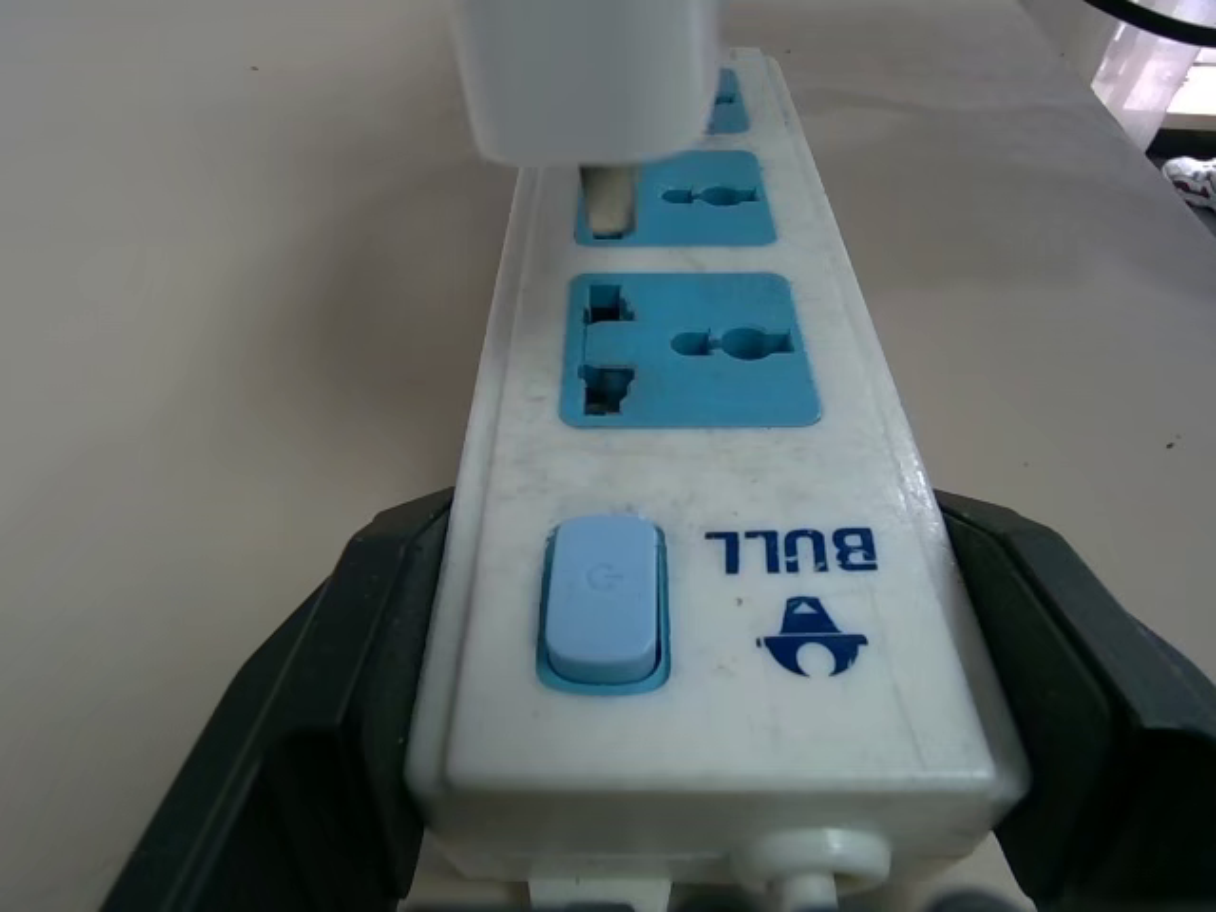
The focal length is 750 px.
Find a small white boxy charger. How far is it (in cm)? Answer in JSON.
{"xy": [586, 73], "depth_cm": 5.9}
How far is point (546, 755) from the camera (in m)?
0.064
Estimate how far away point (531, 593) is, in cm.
7.5
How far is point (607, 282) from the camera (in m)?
0.109
